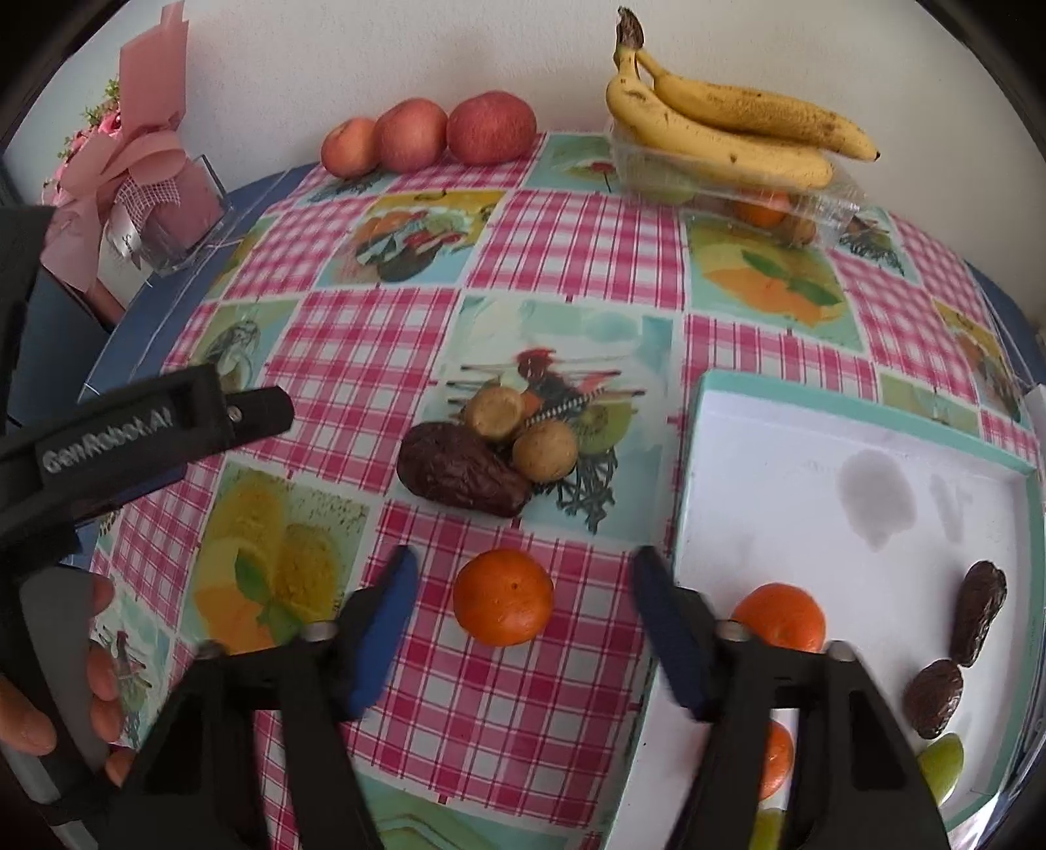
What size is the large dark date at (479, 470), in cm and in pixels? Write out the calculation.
Physical size: about 5.4 cm
Opposite edges: (398, 452), (530, 482)
Size in pixels = sqrt((530 - 398)^2 + (482 - 452)^2) = 135 px
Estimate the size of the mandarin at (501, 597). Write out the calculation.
Physical size: about 3.6 cm
Opposite edges: (451, 606), (553, 588)
Size in pixels = sqrt((553 - 451)^2 + (606 - 588)^2) = 104 px
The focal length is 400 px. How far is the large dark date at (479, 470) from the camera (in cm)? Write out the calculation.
Depth = focal length * physical size / size in pixels = 400 * 5.4 / 135 = 16.0 cm
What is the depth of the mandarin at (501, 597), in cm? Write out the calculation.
Depth = focal length * physical size / size in pixels = 400 * 3.6 / 104 = 13.8 cm
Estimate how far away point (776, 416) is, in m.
0.157
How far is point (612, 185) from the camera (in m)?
0.258
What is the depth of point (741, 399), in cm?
15.5
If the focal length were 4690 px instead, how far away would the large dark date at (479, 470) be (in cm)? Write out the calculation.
Depth = focal length * physical size / size in pixels = 4690 * 5.4 / 135 = 187.6 cm
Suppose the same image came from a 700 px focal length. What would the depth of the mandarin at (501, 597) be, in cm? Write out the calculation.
Depth = focal length * physical size / size in pixels = 700 * 3.6 / 104 = 24.2 cm
